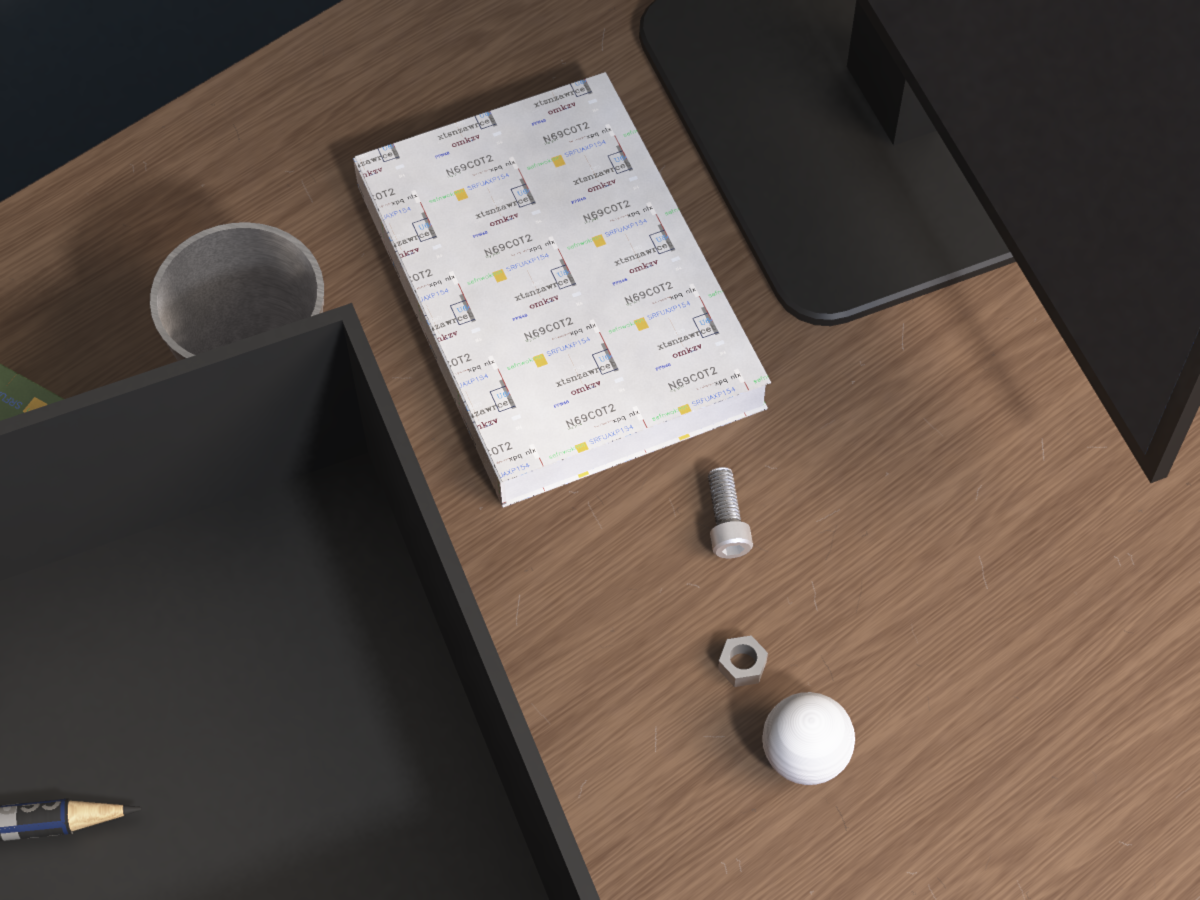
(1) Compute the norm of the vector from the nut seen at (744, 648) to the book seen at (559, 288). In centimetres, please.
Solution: 20.0 cm
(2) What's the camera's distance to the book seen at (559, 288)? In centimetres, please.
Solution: 107.4 cm
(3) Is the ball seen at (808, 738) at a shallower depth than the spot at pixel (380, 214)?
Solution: Yes
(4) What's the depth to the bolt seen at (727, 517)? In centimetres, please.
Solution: 102.6 cm
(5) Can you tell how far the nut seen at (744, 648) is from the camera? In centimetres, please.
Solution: 100.3 cm
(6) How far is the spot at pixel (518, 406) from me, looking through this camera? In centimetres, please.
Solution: 104.2 cm
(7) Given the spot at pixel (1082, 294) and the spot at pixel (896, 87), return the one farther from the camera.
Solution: The spot at pixel (896, 87)
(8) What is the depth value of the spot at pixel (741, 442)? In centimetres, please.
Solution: 106.1 cm
